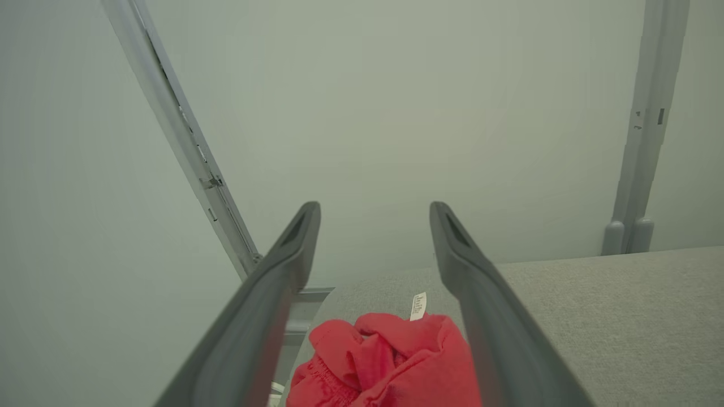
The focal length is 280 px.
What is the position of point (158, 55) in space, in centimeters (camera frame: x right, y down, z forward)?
(-45.0, -31.3, 59.4)

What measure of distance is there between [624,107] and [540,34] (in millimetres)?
229

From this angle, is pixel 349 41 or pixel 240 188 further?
pixel 240 188

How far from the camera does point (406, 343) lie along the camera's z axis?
0.694 ft

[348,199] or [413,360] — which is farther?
[348,199]

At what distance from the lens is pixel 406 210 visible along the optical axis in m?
0.70

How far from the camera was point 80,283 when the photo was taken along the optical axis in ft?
1.26

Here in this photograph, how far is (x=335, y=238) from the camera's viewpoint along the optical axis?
0.78 metres

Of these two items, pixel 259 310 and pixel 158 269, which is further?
pixel 158 269

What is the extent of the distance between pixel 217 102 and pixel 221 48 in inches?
4.70

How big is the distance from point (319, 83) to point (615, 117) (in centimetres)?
61.4

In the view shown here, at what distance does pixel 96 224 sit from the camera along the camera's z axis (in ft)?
1.36

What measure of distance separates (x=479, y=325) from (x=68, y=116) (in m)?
0.59

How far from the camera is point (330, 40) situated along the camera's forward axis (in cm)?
55.9

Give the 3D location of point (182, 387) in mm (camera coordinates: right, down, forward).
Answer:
(-34, 36, 50)

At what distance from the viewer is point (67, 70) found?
15.42 inches

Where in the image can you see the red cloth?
(390, 362)

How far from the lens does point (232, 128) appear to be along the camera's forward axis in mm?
674
